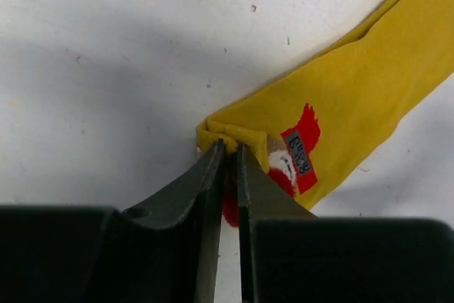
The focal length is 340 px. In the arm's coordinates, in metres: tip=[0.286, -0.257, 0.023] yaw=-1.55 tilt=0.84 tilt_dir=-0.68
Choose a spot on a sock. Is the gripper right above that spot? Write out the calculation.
Sock: at (310, 125)
Going straight down, the gripper lands at: (228, 149)
Gap right in the picture ~ 0.049 m
Gap up in the picture ~ 0.002 m
Picture right, in the arm's axes = (cos(yaw), sin(yaw)) = (cos(-1.55), sin(-1.55)) = (0.021, -1.000)
Picture up, in the arm's axes = (-sin(yaw), cos(yaw)) = (1.000, 0.021)
Move = gap right * picture right + gap up * picture up = 0.049 * (0.021, -1.000) + 0.002 * (1.000, 0.021) = (0.003, -0.049) m
Goal = tip + move = (0.286, -0.257) + (0.003, -0.049) = (0.289, -0.306) m
Distance to move = sqrt(0.003**2 + (-0.049)**2) = 0.049 m
Lined up (within 0.02 m)? 0.049 >= 0.02, so no
